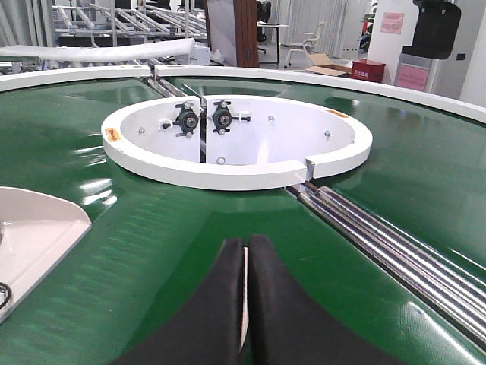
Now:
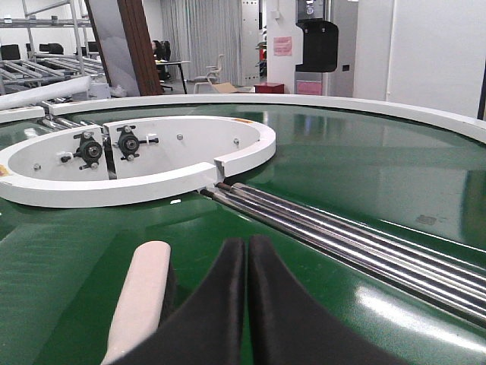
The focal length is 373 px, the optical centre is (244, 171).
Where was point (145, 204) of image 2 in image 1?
[235, 192]
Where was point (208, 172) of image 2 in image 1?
[298, 171]
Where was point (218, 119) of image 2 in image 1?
[313, 107]
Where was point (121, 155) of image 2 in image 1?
[213, 127]
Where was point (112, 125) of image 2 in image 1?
[210, 99]
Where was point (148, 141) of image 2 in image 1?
[240, 118]
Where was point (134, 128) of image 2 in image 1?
[229, 103]
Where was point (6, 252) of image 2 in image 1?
[115, 218]
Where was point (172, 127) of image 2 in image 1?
[265, 108]
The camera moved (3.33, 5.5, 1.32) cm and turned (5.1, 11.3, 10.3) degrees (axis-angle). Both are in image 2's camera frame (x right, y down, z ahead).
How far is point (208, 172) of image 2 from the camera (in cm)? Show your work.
Same point in image 1: (298, 171)
Lens distortion: small
Corrected for the turn = (298, 171) rotated by (-5.1, -11.3, -10.3) degrees = (227, 201)
Parallax in y = 201 - 172 = 29 px
Pixels from centre = 201 - 171 = 30 px
Depth = (focal length × move down - pixels from centre × move ahead) / parallax = (373 × 5.5 - 30 × 1.32) / 29 = (2051.5 - 39.6) / 29 = 2011.9 / 29 = 69.4 cm
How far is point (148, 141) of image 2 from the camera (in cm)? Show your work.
Same point in image 1: (240, 118)
Lens distortion: small
Corrected for the turn = (240, 118) rotated by (-5.1, -11.3, -10.3) degrees = (159, 159)
Parallax in y = 159 - 141 = 18 px
Pixels from centre = 159 - 171 = -12 px
Depth = (focal length × move down - pixels from centre × move ahead) / parallax = (373 × 5.5 - (-12) × 1.32) / 18 = (2051.5 - (-15.84)) / 18 = 2067.34 / 18 = 114.9 cm
